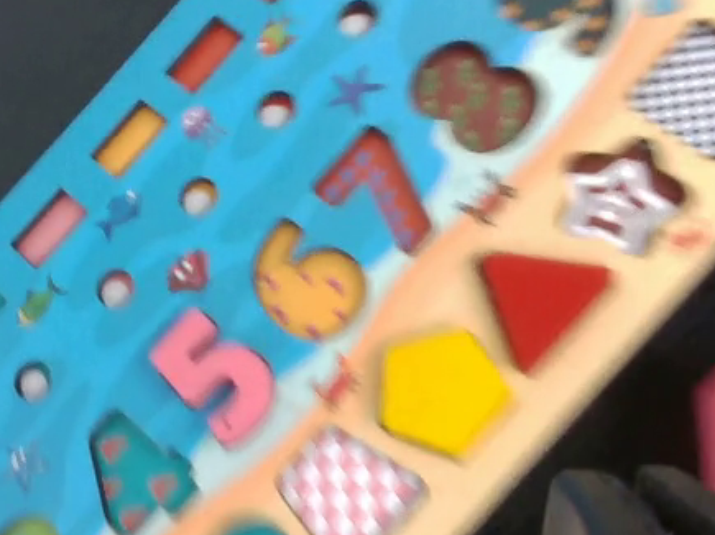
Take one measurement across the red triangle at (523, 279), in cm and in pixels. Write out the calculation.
Actual size ≈ 2.9 cm
Edge pixels: (497, 252), (571, 327)
Size in the image = √((571 − 497)² + (327 − 252)²) = 105 px
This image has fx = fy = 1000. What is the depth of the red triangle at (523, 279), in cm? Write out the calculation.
Depth = focal length × actual size ÷ size in the image = 1000 × 2.9 ÷ 105 = 27.6 cm
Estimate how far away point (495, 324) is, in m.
0.28
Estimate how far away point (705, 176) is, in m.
0.28
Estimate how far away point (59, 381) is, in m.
0.31
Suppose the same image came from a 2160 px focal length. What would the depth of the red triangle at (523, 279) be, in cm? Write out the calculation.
Depth = focal length × actual size ÷ size in the image = 2160 × 2.9 ÷ 105 = 59.7 cm
